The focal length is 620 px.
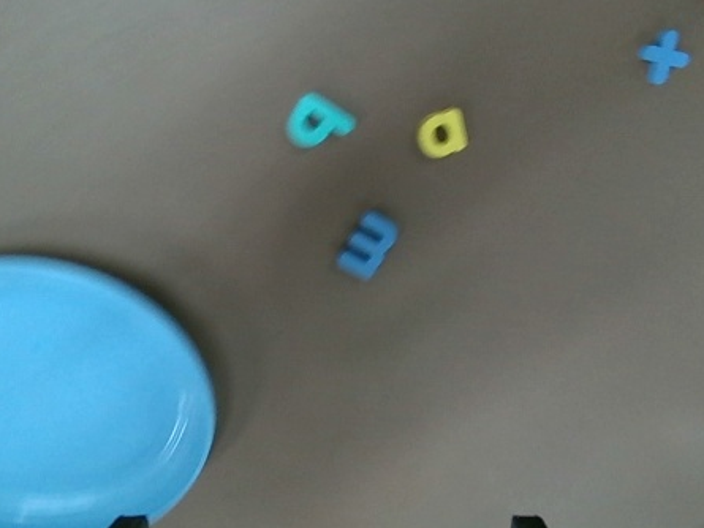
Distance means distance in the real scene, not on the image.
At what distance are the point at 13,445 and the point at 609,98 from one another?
1.376ft

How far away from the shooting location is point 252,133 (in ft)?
1.116

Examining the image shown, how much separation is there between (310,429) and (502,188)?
20.2 centimetres

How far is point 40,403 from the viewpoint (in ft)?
1.206

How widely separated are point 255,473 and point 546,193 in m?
0.269

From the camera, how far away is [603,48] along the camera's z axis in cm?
35.8

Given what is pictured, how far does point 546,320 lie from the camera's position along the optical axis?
416 mm

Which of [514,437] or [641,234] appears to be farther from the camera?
[514,437]

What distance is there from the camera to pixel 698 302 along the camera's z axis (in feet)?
1.423

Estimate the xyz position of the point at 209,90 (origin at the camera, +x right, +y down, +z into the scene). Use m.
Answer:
(-0.075, -0.091, 0.329)

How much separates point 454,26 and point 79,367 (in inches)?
11.43

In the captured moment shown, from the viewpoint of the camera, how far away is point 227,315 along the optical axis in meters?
0.374

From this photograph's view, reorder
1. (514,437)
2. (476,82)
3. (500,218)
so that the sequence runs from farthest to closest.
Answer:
1. (514,437)
2. (500,218)
3. (476,82)

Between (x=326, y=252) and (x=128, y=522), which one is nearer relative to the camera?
(x=128, y=522)

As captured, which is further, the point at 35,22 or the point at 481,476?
the point at 481,476

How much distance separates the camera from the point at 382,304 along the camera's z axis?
39.0 cm

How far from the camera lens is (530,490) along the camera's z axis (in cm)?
46.8

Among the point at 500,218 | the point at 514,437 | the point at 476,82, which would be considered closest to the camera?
the point at 476,82

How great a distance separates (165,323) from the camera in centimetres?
33.9

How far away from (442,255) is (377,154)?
77mm

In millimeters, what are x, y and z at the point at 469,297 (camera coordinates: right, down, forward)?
(77, 23, 400)

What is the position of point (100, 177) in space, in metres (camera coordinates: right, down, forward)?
(-0.135, -0.046, 0.334)

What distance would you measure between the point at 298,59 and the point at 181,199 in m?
0.100
